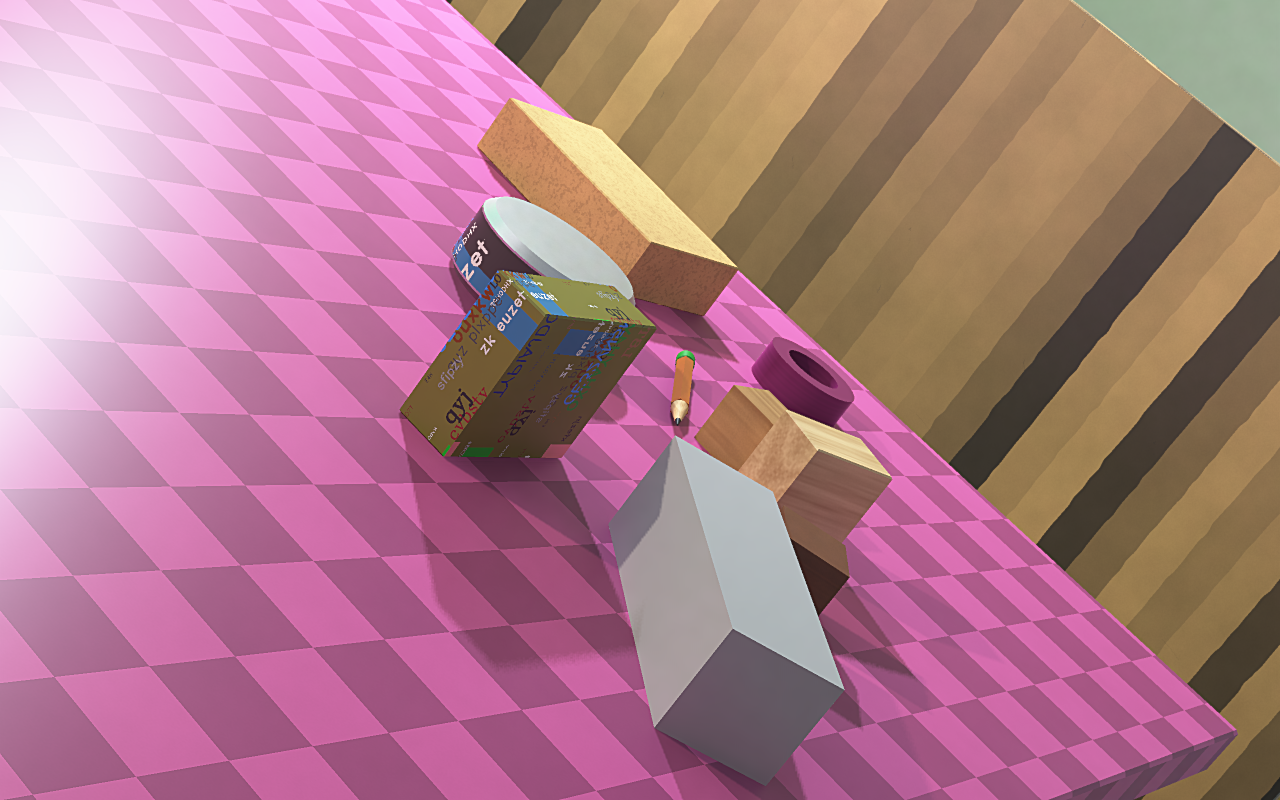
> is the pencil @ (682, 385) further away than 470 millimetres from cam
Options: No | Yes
Yes
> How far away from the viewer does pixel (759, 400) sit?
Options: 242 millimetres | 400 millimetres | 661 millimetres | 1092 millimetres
1092 millimetres
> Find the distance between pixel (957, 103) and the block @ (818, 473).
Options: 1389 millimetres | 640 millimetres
640 millimetres
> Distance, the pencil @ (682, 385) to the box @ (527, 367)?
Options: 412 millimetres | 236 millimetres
236 millimetres
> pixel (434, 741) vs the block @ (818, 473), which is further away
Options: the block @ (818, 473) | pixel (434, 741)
the block @ (818, 473)
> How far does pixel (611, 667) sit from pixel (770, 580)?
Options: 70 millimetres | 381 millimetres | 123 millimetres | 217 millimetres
70 millimetres
